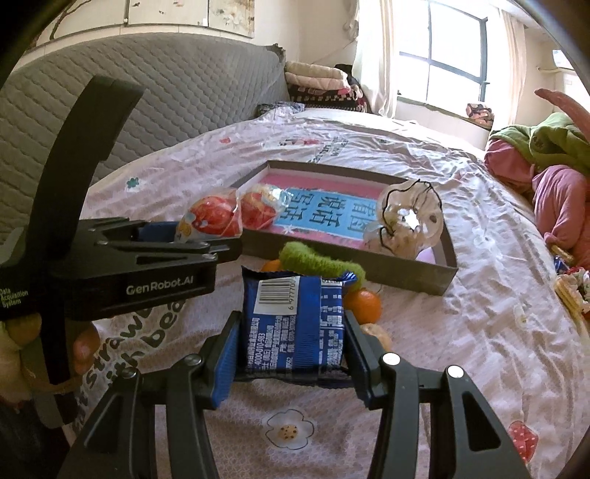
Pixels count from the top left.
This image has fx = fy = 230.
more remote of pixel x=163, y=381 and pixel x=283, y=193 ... pixel x=283, y=193
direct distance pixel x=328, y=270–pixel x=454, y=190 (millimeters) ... 451
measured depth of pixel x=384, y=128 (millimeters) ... 945
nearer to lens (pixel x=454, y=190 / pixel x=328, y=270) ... pixel x=328, y=270
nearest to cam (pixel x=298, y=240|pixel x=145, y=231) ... pixel x=145, y=231
